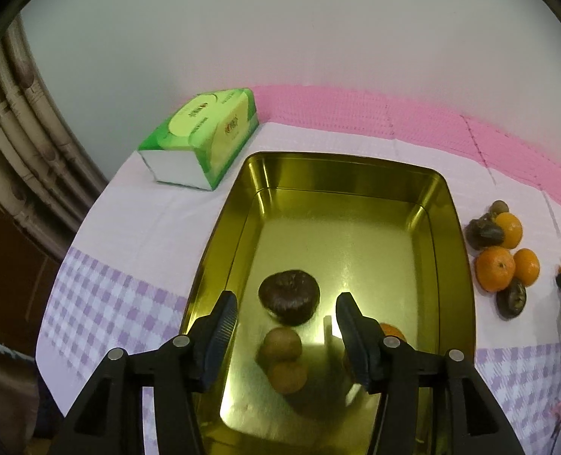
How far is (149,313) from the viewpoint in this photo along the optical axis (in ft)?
0.564

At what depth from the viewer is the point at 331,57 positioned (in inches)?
12.29

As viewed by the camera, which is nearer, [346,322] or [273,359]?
[346,322]

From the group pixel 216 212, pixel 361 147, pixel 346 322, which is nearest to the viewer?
pixel 346 322

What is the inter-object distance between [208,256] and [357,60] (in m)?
0.383

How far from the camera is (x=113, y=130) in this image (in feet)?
1.873

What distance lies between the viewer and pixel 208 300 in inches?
5.89

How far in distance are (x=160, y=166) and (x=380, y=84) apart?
0.374 m

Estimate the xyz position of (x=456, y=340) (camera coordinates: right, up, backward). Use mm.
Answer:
(119, -76, -109)

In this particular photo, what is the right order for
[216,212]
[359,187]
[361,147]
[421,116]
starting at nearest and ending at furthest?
1. [359,187]
2. [216,212]
3. [361,147]
4. [421,116]

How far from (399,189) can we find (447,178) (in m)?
0.096

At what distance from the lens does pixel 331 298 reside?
0.548ft

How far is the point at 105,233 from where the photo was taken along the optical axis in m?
0.236

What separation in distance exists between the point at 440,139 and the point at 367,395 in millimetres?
335

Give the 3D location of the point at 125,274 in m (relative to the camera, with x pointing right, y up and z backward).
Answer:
(-0.161, -0.047, -0.198)

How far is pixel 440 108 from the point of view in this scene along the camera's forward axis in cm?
30.7

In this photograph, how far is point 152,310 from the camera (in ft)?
0.567

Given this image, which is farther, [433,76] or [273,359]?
[433,76]

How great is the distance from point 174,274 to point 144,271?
3.9cm

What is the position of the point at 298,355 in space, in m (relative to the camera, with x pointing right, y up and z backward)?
(0.011, -0.084, -0.137)

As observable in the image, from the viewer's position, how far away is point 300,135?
0.931 ft

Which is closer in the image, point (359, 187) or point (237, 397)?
point (237, 397)
